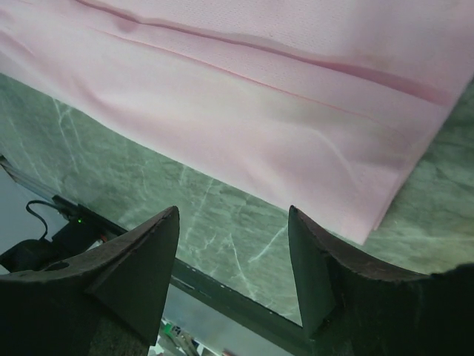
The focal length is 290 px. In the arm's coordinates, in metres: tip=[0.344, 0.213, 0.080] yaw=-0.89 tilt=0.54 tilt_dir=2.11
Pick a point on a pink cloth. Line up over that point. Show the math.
Pink cloth: at (309, 104)
Going straight down, the gripper lands at: (287, 143)
Offset right in the image ≈ 0.010 m
Offset up in the image ≈ 0.032 m
Image right, in the arm's axes = (cos(yaw), sin(yaw)) = (cos(-0.89), sin(-0.89)) = (0.629, -0.777)
Image up, in the arm's axes = (-sin(yaw), cos(yaw)) = (0.777, 0.629)
Move = offset right * image right + offset up * image up = 0.010 * (0.629, -0.777) + 0.032 * (0.777, 0.629) = (0.031, 0.012) m
New position = tip + move = (0.344, 0.213) + (0.031, 0.012) = (0.375, 0.225) m
Length of the move = sqrt(0.031^2 + 0.012^2) = 0.033 m
Lined up before moving (within 0.02 m)? 0.033 >= 0.02, so no
